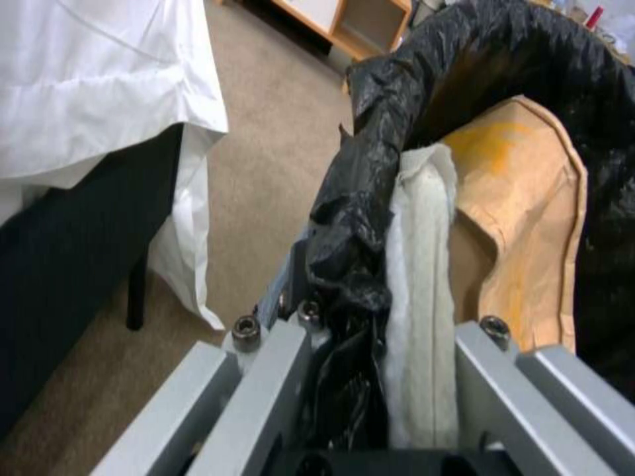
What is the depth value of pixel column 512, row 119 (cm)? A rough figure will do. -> 14
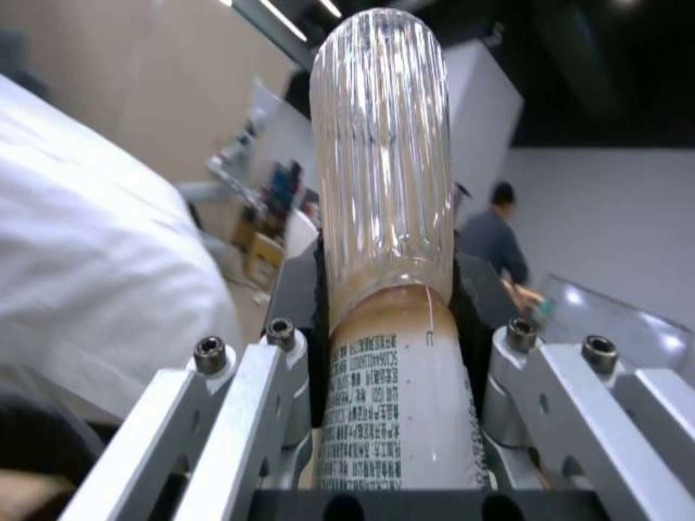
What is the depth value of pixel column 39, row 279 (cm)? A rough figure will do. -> 45
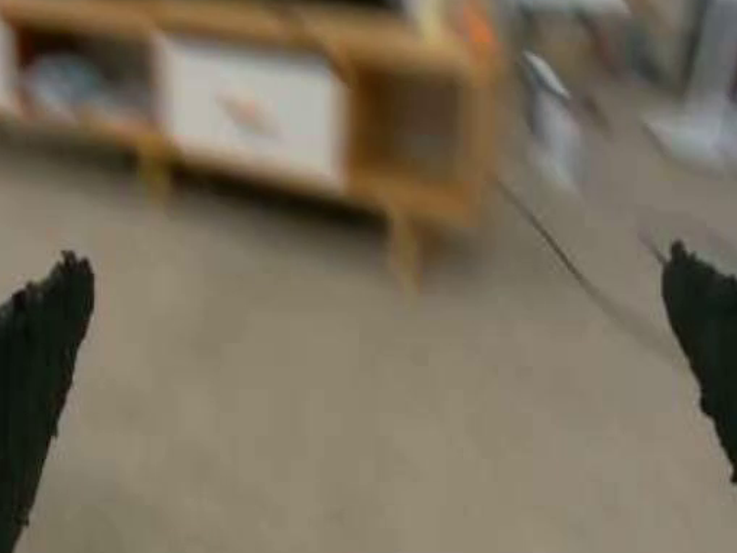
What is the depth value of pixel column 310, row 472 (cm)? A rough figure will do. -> 104
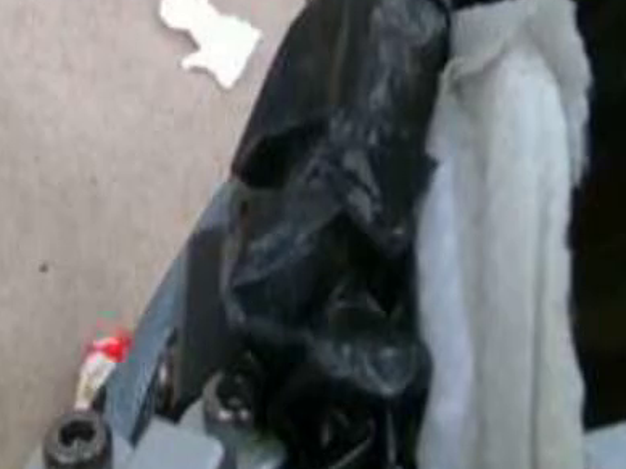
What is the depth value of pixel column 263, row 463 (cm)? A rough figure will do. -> 10
